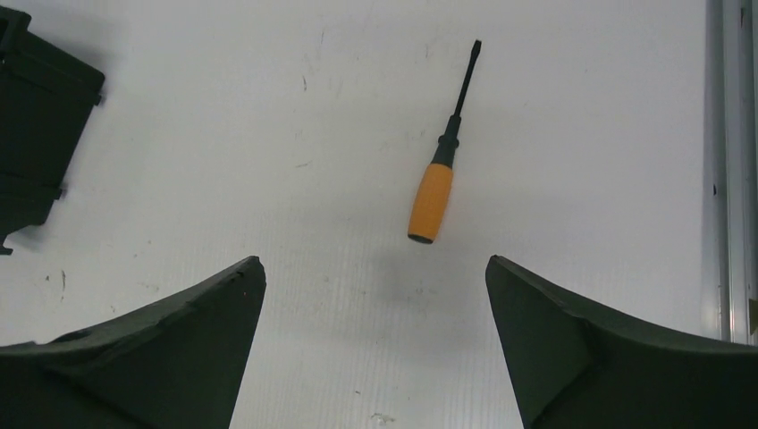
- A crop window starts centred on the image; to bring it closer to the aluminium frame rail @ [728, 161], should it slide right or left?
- Right.
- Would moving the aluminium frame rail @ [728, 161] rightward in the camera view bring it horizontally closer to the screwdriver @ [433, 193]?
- No.
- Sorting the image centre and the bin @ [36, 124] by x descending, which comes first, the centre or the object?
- The centre.
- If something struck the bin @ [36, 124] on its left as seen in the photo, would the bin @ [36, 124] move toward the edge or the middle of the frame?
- The middle.
